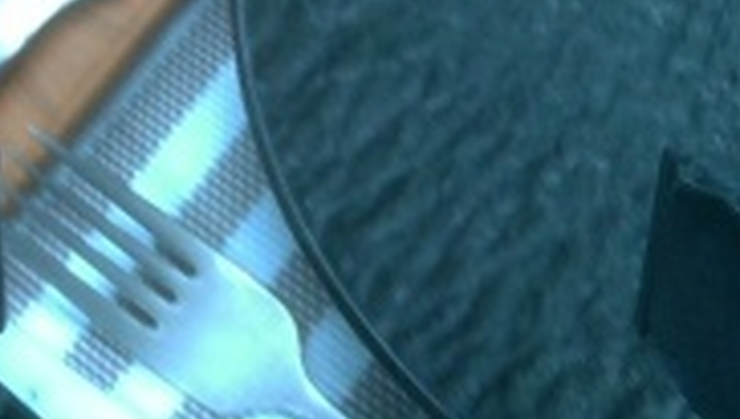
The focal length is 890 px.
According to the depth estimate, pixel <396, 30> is 15.8 cm from the camera.
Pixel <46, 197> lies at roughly 16.4 cm from the camera.
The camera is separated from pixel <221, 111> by 17.1 cm.
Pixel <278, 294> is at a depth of 16.2 cm.
